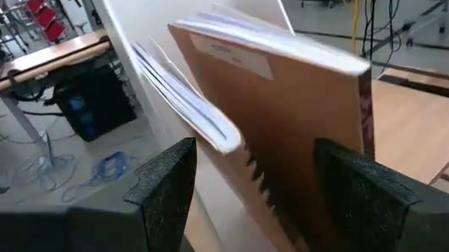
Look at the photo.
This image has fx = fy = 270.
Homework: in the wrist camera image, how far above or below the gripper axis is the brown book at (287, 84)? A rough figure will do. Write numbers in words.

Up by three centimetres.

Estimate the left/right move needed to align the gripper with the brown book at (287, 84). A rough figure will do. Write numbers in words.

Right by one centimetre.

